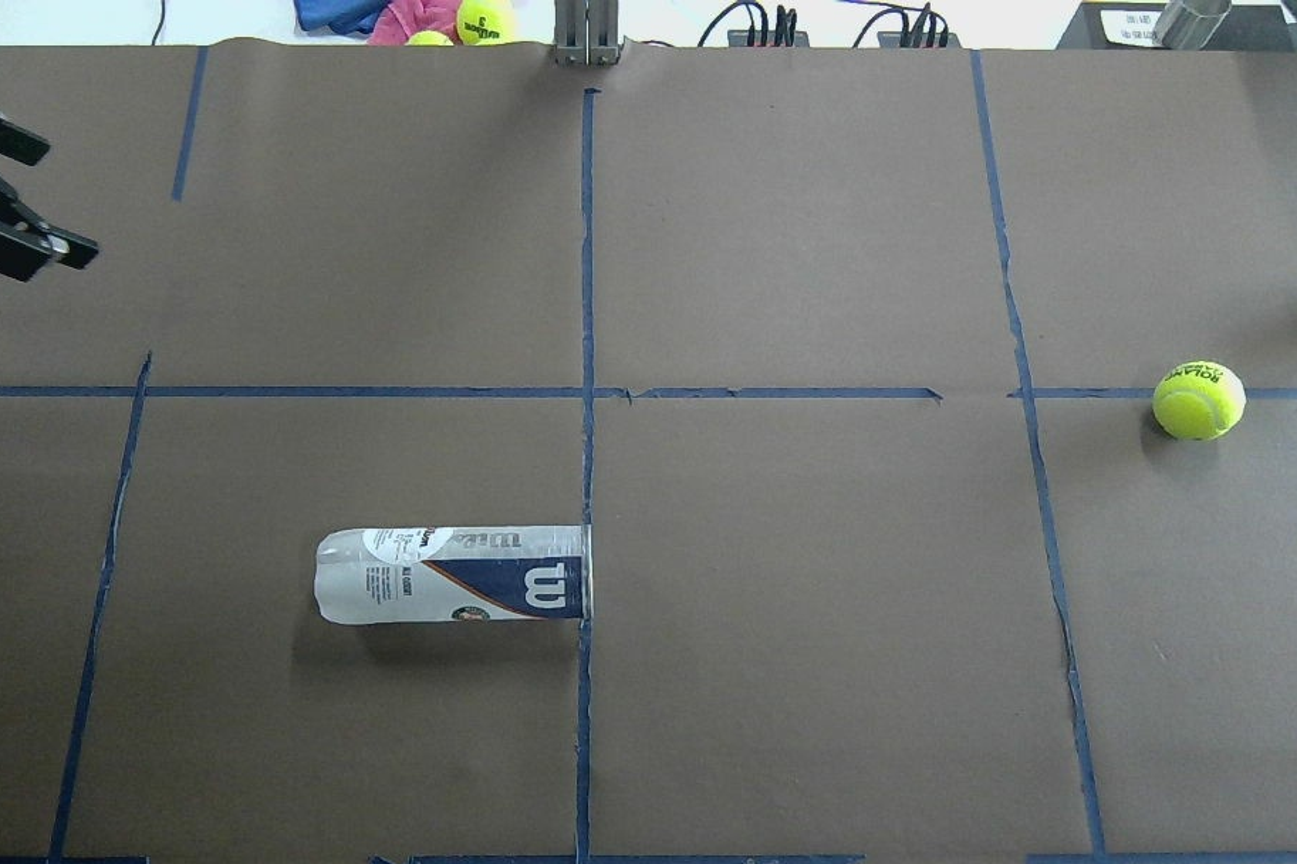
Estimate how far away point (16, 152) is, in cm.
98.3
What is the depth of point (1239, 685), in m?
0.808
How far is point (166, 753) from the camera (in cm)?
78.3
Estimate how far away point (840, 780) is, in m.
0.784
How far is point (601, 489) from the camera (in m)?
0.861
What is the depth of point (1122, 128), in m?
1.009
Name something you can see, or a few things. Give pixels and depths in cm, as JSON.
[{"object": "Roland Garros tennis ball", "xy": [1194, 400], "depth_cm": 83.7}, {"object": "pink cloth", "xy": [402, 19], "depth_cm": 116.0}, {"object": "blue cloth", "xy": [316, 17], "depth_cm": 117.4}, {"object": "spare yellow tennis ball", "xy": [479, 22], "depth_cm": 111.8}]
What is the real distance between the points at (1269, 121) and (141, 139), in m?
1.141
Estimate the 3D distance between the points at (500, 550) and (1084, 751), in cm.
48.9
